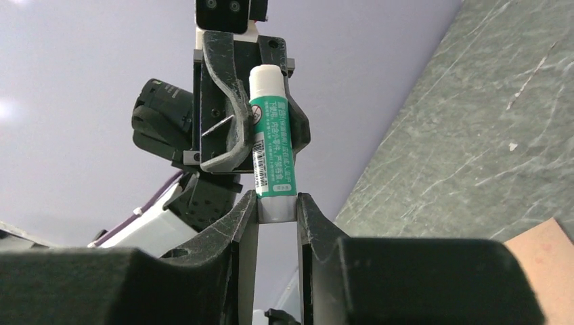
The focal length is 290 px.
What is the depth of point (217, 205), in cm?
31.0
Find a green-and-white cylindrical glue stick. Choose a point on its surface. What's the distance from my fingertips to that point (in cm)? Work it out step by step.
Where the fingertips would meet: at (280, 198), depth ~ 14.9 cm
Green-and-white cylindrical glue stick: at (273, 165), depth ~ 13.2 cm
Forward = object depth - fingertip depth = 13.2 - 14.9 = -1.7 cm
Right of the fingertips ~ -0.3 cm
Down from the fingertips ~ -1.7 cm
Distance = sqrt(forward**2 + right**2 + down**2) = sqrt((-1.7)**2 + (-0.3)**2 + (-1.7)**2) = 2.4 cm
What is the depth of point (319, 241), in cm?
8.2
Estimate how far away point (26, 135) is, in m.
0.68
